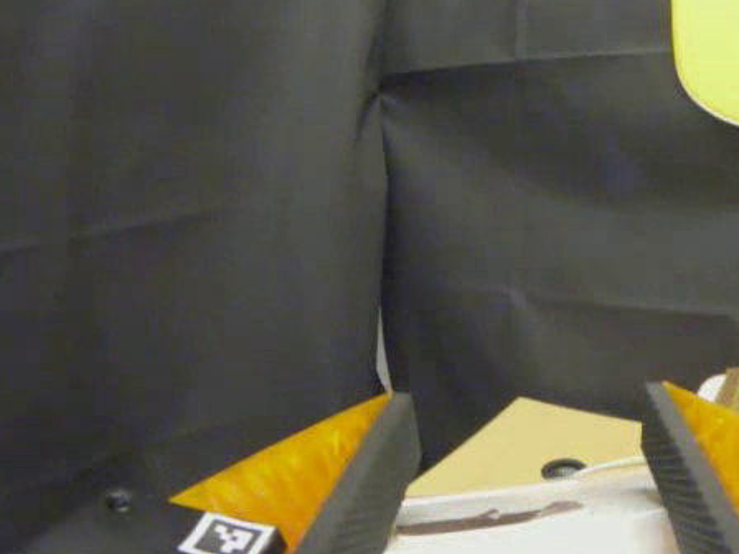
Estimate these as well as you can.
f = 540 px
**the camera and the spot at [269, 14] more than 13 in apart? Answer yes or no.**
Yes.

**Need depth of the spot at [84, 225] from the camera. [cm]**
Roughly 64.4 cm.

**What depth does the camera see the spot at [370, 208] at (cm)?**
Roughly 92.2 cm.

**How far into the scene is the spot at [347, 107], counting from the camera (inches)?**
Roughly 33.8 in.

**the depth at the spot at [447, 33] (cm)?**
Roughly 80.6 cm.

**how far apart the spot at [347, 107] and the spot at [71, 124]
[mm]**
Roughly 465 mm.

